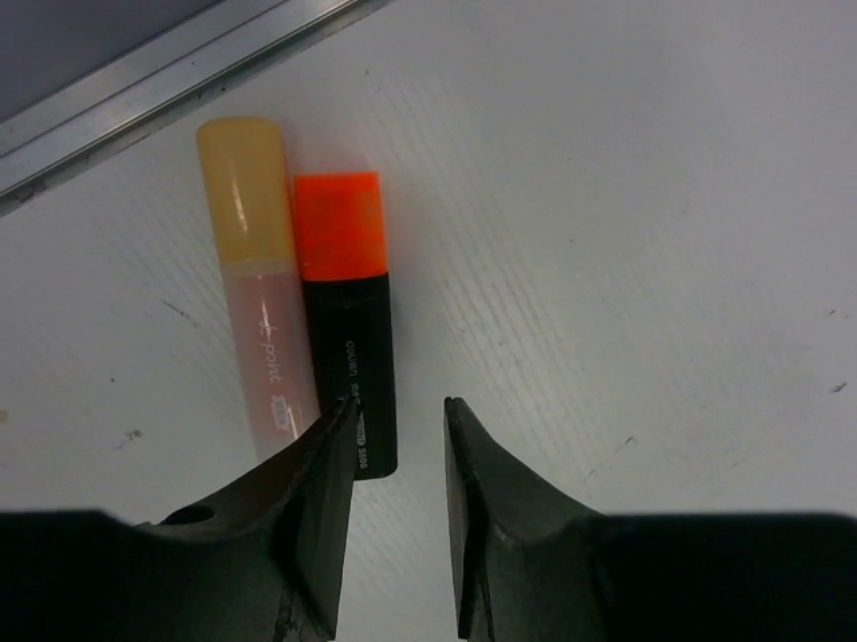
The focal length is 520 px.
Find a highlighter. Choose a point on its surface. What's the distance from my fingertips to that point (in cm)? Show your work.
Where the fingertips would meet: pixel (407, 411), depth: about 14.8 cm
Highlighter: pixel (338, 206), depth: about 15.7 cm
Ahead = object depth - fingertip depth = 15.7 - 14.8 = 0.9 cm
Right of the fingertips: about -2.2 cm
Down from the fingertips: about -6.0 cm
Total distance = sqrt(ahead^2 + right^2 + down^2) = sqrt(0.9^2 + (-2.2)^2 + (-6.0)^2) = 6.5 cm
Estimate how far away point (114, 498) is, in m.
0.19
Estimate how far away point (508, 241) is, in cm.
18.2
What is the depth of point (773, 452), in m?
0.21
